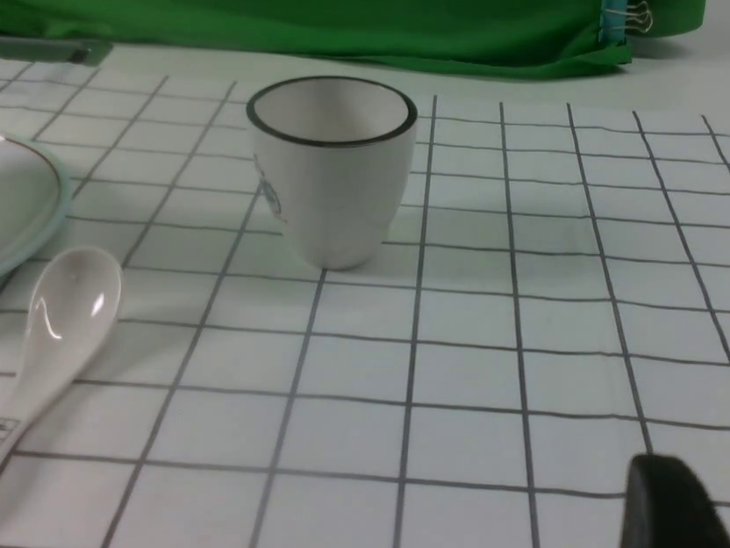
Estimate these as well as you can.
The point at <458, 45> further away than the point at <393, 210>?
Answer: Yes.
From the point at <393, 210>, how far is the point at <335, 217>?
Answer: 1.3 inches.
Give the depth of the point at <73, 363> relative to the camera.
Answer: 13.2 inches.
I'd like the distance from the camera to the point at <114, 481>.
Answer: 11.5 inches.
Depth-wise, the point at <335, 217> or the point at <233, 111>: which comes first?
Answer: The point at <335, 217>.
